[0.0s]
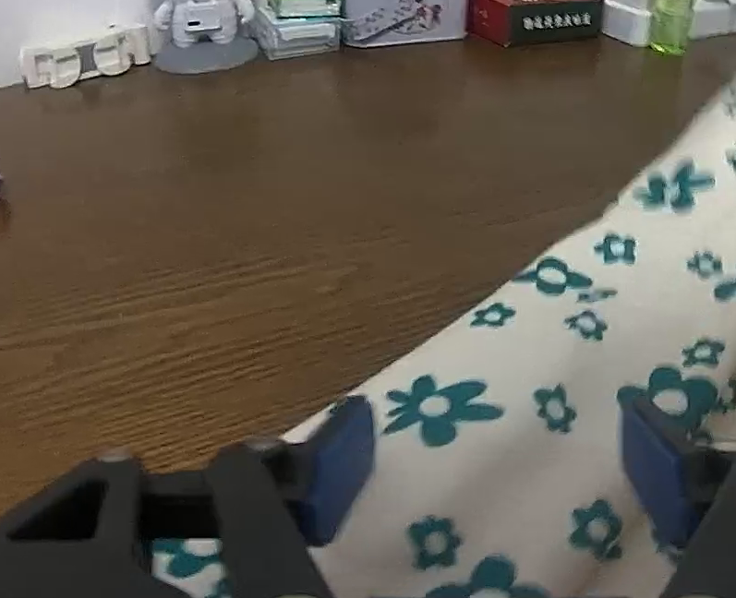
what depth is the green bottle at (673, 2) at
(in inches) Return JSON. {"estimate_in": 19.2}
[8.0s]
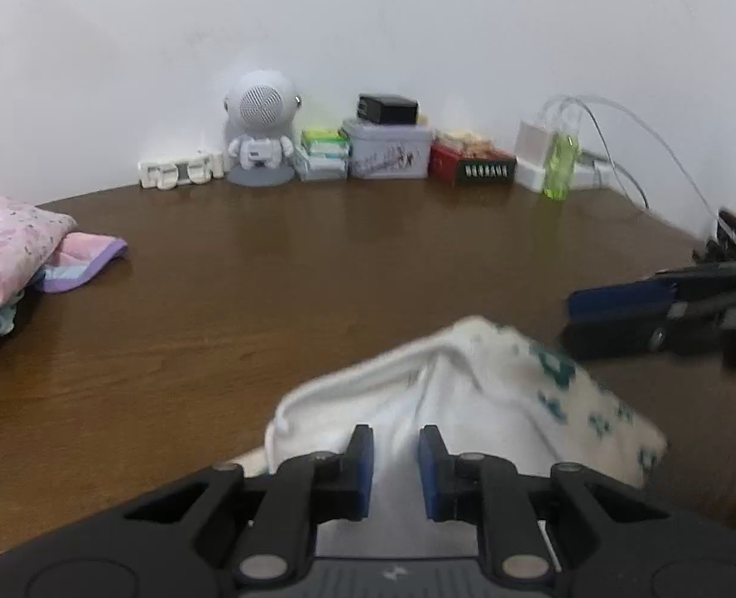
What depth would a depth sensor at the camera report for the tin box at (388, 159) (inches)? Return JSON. {"estimate_in": 20.5}
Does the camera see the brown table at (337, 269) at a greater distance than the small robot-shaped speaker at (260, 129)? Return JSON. {"estimate": false}
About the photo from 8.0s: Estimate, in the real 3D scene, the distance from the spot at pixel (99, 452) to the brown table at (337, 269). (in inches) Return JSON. {"estimate_in": 8.4}
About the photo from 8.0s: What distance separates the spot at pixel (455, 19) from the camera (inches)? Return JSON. {"estimate_in": 20.2}
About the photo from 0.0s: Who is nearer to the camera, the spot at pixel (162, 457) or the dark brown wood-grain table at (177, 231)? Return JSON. {"estimate": "spot at pixel (162, 457)"}
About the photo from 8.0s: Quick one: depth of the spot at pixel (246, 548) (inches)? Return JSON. {"estimate_in": 2.4}
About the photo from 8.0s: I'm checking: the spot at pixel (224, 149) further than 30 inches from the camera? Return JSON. {"estimate": false}
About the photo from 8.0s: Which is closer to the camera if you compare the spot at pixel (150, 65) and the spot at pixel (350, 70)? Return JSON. {"estimate": "spot at pixel (150, 65)"}
